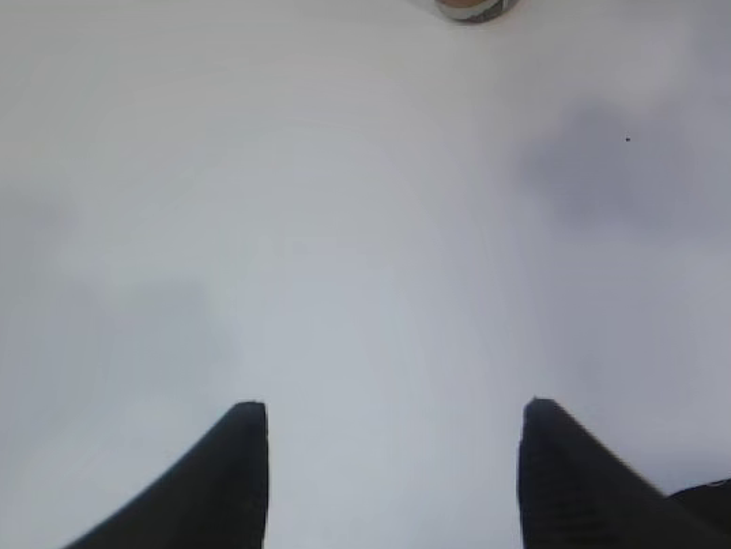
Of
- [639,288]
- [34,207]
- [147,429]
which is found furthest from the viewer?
[34,207]

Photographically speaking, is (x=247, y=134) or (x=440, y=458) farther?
(x=247, y=134)

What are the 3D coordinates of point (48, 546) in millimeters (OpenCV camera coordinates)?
(-183, 158, 396)

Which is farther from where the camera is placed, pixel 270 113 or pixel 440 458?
pixel 270 113

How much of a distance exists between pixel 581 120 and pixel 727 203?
0.09 meters

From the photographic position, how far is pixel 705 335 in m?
0.36

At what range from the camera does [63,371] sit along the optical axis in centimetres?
41.0

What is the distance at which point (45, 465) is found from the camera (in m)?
0.40

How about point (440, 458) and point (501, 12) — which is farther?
point (501, 12)

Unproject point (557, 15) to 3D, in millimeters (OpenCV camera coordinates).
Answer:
(115, -155, 402)

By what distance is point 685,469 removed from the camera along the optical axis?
0.35 metres

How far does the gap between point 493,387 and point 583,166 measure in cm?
13.7

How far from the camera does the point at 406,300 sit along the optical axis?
388 mm

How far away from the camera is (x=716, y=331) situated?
0.36 m

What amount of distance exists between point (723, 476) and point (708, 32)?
0.25 meters

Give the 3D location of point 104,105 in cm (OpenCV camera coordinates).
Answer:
(-16.6, -10.7, 43.3)

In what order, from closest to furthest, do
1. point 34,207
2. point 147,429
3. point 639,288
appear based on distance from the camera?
1. point 639,288
2. point 147,429
3. point 34,207

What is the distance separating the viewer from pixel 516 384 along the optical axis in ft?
1.22

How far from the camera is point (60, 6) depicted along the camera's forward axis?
1.471 ft

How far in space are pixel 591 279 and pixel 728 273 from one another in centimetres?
7.3

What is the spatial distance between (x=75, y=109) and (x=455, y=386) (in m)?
0.29

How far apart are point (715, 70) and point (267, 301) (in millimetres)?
292

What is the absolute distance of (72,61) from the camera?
0.44 m
